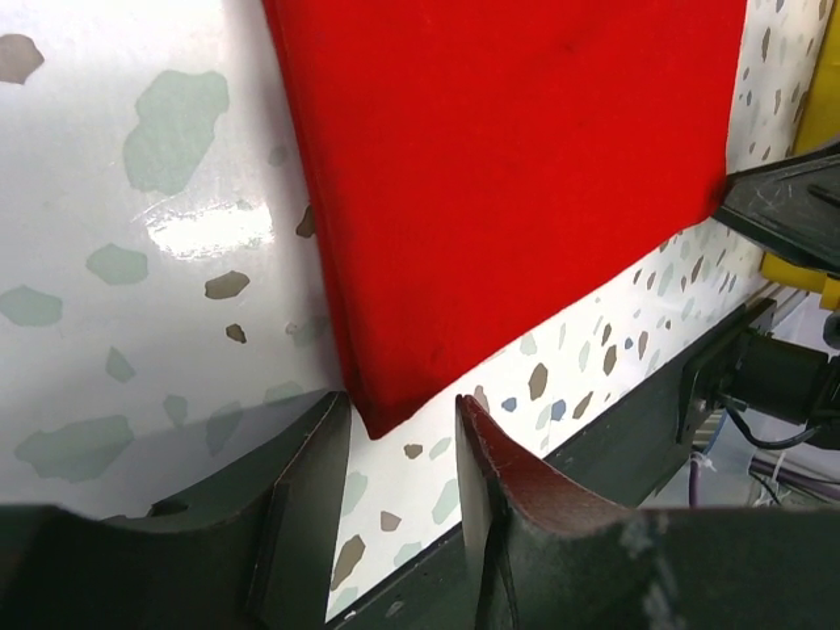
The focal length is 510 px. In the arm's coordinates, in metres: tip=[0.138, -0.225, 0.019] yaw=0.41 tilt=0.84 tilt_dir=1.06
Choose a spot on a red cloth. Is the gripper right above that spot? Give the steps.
Red cloth: at (503, 150)
Spot straight below the gripper: (398, 402)
Offset right in the picture ≈ 0.043 m
Offset up in the picture ≈ 0.069 m
Picture right, in the arm's axes = (cos(yaw), sin(yaw)) = (cos(0.41), sin(0.41)) = (0.917, 0.399)
Picture up, in the arm's axes = (-sin(yaw), cos(yaw)) = (-0.399, 0.917)
Move = offset right × picture right + offset up × picture up = 0.043 × (0.917, 0.399) + 0.069 × (-0.399, 0.917) = (0.012, 0.080) m
Target = tip + move = (0.138, -0.225) + (0.012, 0.080) = (0.150, -0.145) m
Distance to move = √(0.012² + 0.080²) = 0.081 m
Lined up (within 0.02 m)? 0.081 ≥ 0.02, so no
